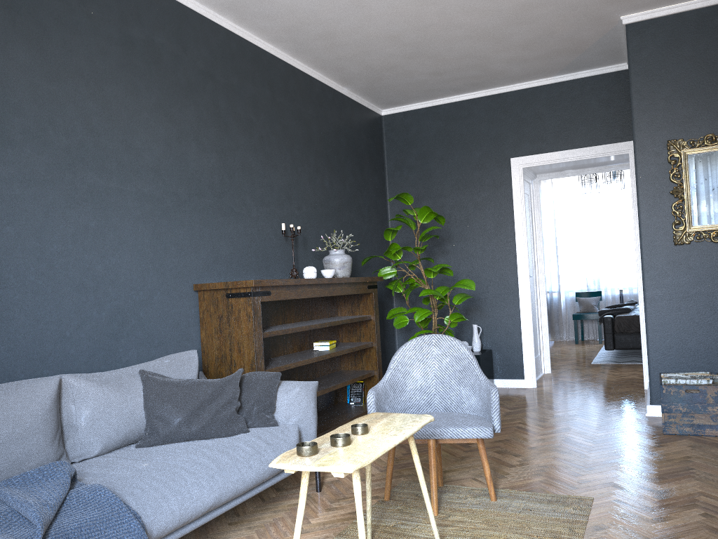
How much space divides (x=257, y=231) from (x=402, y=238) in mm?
2498

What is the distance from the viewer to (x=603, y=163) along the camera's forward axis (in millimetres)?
6534

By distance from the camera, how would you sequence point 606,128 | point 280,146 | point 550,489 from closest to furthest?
1. point 550,489
2. point 280,146
3. point 606,128

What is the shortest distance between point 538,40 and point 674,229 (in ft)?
6.10

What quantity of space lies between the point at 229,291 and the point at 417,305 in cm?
321

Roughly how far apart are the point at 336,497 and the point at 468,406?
0.84 meters

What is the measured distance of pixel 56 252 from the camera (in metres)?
3.00

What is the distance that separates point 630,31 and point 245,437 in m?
4.06

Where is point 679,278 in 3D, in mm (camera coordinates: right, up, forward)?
(2350, 9, 4564)

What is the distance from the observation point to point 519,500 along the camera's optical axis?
9.94 feet

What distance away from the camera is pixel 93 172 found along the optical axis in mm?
3229

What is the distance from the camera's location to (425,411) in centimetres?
330

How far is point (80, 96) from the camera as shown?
3.18 metres

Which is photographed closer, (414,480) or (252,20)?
(414,480)

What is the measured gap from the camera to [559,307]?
10.4m

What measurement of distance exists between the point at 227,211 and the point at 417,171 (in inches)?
115

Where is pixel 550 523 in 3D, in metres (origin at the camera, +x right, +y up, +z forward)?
(0.84, -1.07, 2.72)

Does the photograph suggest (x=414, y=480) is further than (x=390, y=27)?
No

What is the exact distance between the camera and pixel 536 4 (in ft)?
14.4

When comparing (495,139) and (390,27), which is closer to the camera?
(390,27)

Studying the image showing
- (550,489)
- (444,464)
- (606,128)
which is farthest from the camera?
(606,128)

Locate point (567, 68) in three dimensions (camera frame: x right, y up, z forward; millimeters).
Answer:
(1937, 1957, 5772)

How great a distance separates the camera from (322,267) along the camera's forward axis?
17.6 ft
